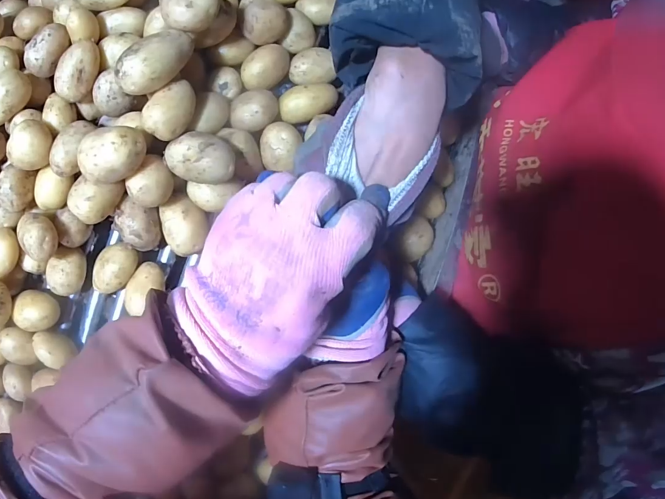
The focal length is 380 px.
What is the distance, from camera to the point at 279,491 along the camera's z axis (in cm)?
24.3

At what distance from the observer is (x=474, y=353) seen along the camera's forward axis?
0.306 m

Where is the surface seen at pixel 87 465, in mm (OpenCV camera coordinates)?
(-127, 122, 147)

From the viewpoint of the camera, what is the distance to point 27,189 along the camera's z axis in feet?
0.885

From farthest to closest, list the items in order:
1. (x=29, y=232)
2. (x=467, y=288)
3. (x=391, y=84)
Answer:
(x=467, y=288), (x=29, y=232), (x=391, y=84)

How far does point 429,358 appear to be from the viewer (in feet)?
1.013

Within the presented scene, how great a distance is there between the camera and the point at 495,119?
334 millimetres

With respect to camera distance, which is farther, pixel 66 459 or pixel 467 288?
pixel 467 288

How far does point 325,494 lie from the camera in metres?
0.276

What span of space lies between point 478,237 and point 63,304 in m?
0.442

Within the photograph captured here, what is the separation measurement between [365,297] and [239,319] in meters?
0.102

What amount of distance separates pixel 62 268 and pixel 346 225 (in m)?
0.304

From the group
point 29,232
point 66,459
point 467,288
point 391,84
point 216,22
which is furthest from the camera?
point 467,288

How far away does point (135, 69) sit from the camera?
9.77 inches

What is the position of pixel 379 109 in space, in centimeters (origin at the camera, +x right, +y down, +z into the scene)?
(3.1, -8.5, 21.7)

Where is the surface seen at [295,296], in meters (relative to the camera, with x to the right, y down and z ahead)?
(-0.017, 0.022, 0.171)

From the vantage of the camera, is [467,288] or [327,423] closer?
[327,423]

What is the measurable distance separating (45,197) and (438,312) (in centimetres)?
40.5

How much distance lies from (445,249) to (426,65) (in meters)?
0.224

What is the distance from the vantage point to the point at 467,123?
0.411 meters

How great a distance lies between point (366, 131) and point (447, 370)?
0.210 meters

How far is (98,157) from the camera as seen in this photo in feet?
0.821

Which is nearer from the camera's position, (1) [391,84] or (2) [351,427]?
(1) [391,84]
